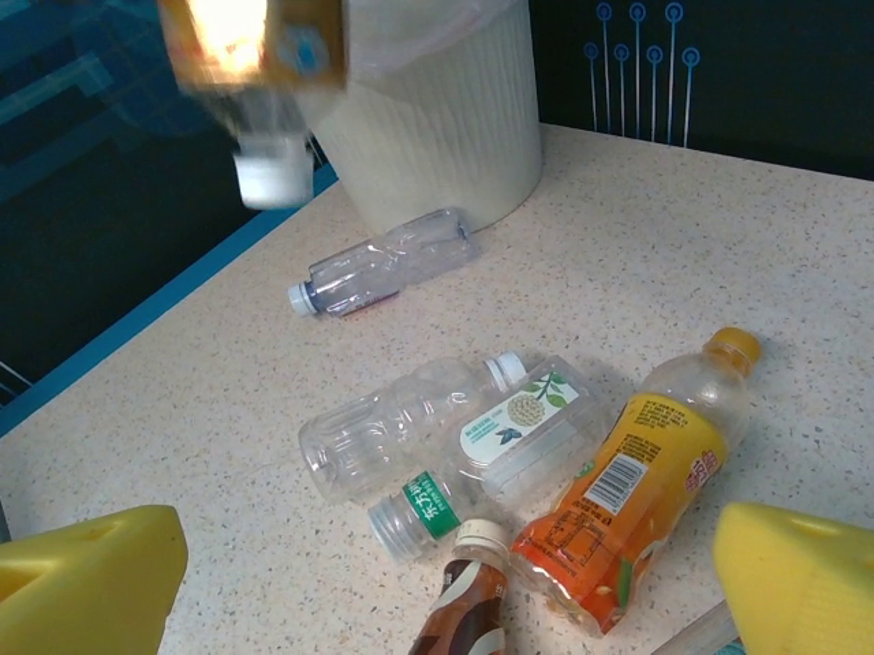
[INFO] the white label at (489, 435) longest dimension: 3.0 inches
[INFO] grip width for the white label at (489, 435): 1.0 inches
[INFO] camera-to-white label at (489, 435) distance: 12.7 inches
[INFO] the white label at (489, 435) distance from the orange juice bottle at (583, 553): 3.5 inches
